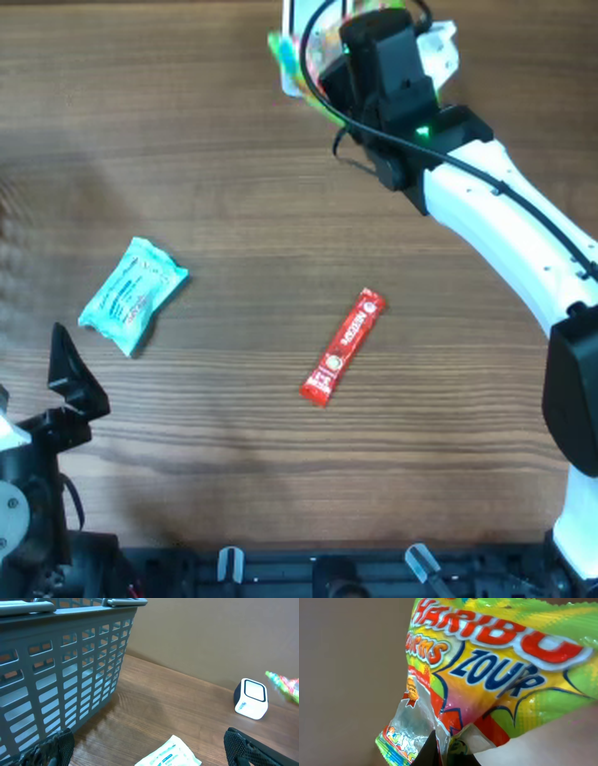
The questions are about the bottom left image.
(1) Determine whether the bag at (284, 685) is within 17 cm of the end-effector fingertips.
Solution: no
